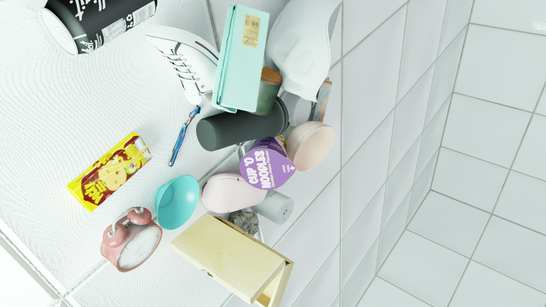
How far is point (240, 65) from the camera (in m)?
0.665
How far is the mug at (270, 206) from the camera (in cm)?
115.0
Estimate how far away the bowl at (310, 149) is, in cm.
107.0
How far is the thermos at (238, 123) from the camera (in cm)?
89.7
